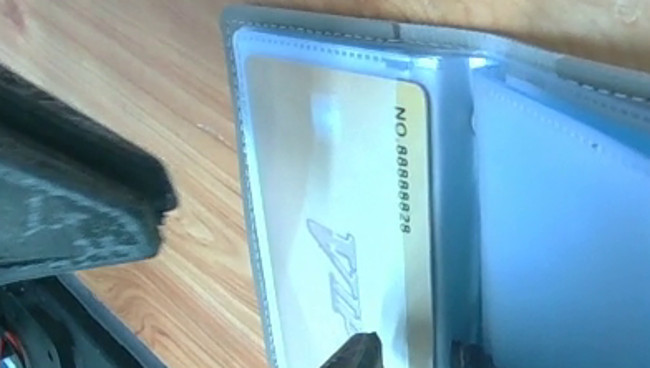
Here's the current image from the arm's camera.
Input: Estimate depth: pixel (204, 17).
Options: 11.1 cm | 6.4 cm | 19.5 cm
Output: 19.5 cm
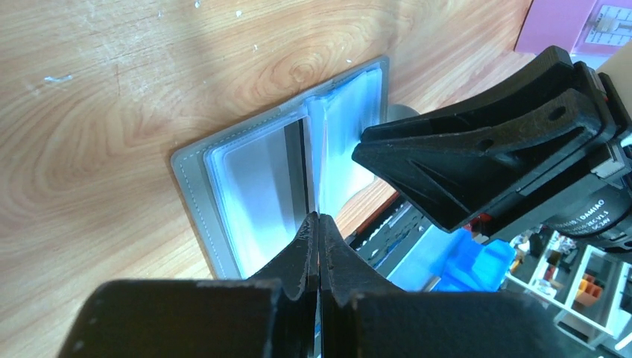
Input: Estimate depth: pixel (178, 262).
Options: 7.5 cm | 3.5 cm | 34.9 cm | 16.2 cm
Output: 16.2 cm
